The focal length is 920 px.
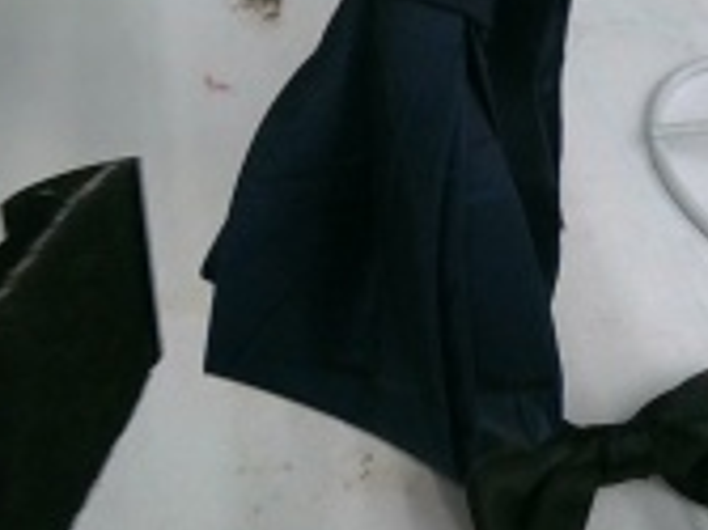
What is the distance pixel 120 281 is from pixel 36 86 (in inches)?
10.33

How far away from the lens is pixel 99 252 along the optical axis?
0.089 meters

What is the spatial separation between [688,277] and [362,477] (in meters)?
0.138

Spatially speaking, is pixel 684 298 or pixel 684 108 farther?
pixel 684 108

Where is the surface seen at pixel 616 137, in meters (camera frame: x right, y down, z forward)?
(0.105, -0.050, 0.355)

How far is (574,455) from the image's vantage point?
24.7cm

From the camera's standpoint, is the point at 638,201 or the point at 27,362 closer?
the point at 27,362

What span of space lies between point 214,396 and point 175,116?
0.373 ft

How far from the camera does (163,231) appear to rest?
30.0 centimetres

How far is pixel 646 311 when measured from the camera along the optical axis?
11.93 inches

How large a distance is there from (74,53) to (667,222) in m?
0.228

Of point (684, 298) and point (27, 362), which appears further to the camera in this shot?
point (684, 298)

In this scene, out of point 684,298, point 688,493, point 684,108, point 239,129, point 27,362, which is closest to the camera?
point 27,362

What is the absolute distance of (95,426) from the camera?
91 millimetres

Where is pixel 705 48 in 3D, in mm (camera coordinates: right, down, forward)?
(161, -99, 401)

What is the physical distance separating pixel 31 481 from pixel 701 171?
318mm

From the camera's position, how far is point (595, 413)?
277 millimetres

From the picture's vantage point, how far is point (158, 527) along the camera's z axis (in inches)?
9.54

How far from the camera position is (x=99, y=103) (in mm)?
331

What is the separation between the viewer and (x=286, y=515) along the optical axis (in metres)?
0.248

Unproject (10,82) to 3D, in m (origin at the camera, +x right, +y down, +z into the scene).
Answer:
(-0.121, -0.065, 0.332)

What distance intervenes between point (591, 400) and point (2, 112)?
0.716 feet

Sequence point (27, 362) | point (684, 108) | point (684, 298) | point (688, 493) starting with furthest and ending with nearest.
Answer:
point (684, 108) → point (684, 298) → point (688, 493) → point (27, 362)
